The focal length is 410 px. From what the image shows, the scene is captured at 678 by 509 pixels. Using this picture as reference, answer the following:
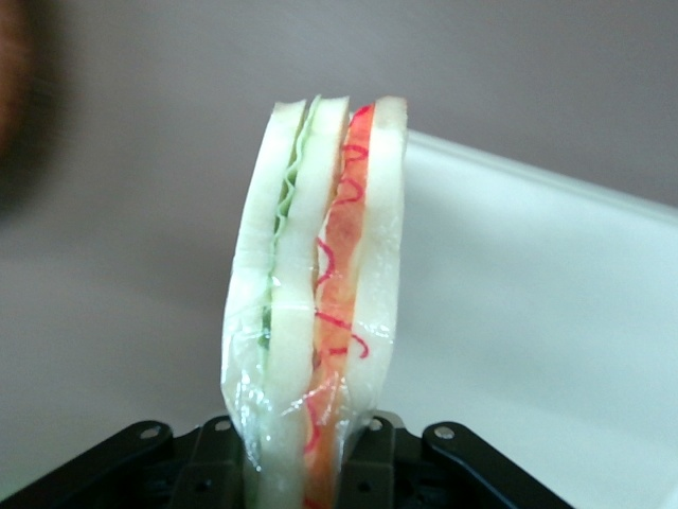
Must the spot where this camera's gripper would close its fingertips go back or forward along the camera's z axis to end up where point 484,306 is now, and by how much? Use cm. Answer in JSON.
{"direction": "forward", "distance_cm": 13.4}

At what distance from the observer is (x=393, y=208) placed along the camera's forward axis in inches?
4.42

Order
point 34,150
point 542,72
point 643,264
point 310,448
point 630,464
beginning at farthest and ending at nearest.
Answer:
point 630,464
point 34,150
point 643,264
point 542,72
point 310,448

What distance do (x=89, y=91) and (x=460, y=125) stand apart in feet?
0.823

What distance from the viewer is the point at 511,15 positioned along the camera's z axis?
0.791 feet

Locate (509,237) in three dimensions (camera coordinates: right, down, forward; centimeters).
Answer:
(11.4, -1.6, 28.0)

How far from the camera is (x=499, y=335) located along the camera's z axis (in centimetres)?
30.3

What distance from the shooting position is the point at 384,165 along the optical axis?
118 millimetres

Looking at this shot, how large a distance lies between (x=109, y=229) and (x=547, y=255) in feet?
1.052

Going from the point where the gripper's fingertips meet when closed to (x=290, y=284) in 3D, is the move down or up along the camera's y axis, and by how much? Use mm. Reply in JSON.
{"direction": "up", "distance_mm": 46}

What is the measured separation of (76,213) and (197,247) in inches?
3.79

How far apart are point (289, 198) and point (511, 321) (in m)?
0.238

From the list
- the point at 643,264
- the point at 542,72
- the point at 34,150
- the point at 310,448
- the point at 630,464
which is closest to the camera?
the point at 310,448

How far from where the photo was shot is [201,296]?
322 millimetres

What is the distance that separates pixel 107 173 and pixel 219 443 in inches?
10.37

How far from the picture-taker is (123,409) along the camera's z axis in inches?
14.43

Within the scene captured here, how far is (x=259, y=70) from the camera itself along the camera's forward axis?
0.873 ft

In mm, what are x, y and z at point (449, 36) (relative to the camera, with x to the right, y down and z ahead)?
(65, -136, 248)

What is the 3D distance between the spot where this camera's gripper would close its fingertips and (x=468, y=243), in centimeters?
16.9

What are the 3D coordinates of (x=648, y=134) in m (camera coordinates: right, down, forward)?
(0.189, -0.077, 0.252)

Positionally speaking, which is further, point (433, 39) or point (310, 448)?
point (433, 39)

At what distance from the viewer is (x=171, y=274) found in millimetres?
319

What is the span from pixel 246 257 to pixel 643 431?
13.94 inches

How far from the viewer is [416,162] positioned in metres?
0.272

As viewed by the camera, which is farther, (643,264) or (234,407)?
(643,264)

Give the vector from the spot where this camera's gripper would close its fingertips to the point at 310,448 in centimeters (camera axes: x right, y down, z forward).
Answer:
(0.5, -0.9, -6.9)

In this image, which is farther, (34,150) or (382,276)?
(34,150)
